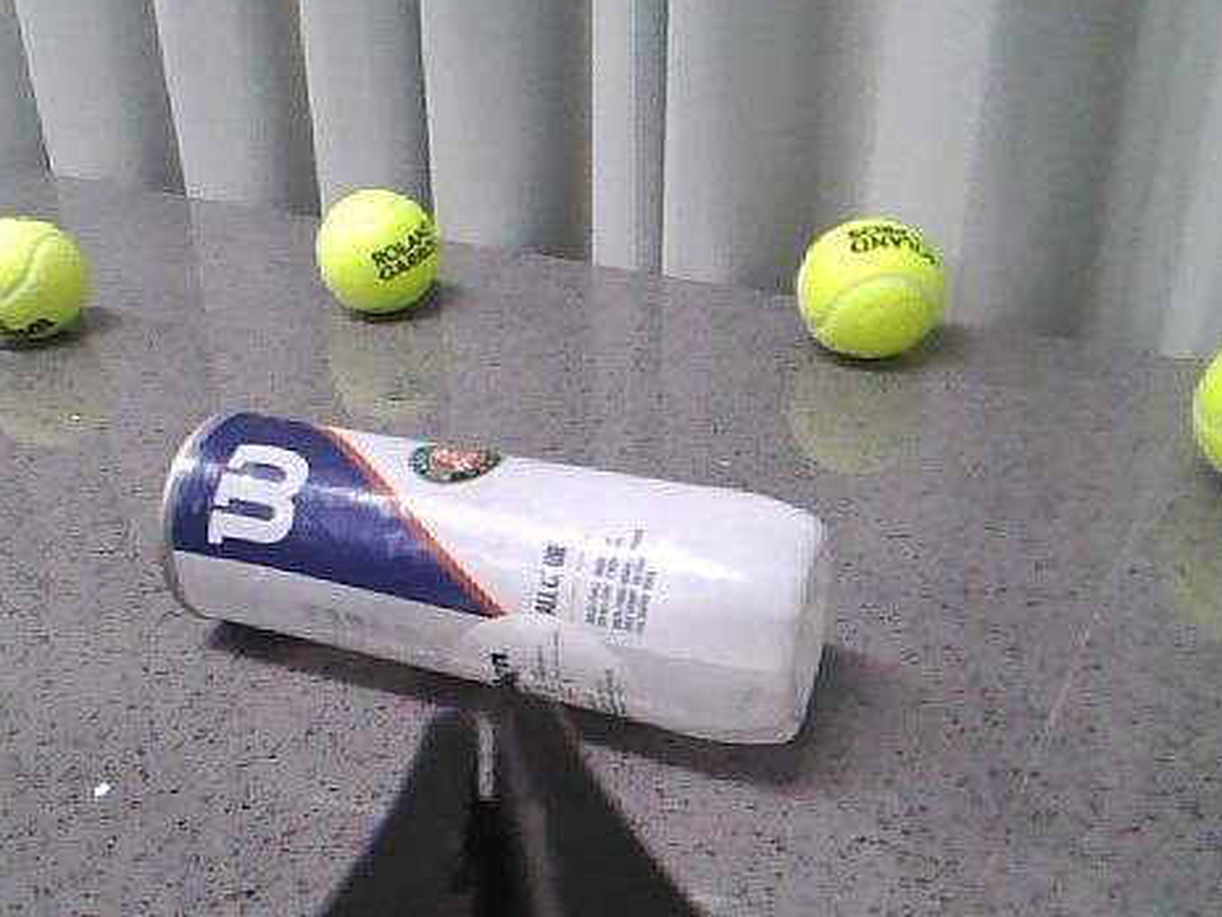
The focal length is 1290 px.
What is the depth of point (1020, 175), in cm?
63.9
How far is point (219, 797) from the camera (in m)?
0.387
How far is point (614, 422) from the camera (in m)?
0.593
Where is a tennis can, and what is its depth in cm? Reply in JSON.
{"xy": [651, 602], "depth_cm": 36.4}
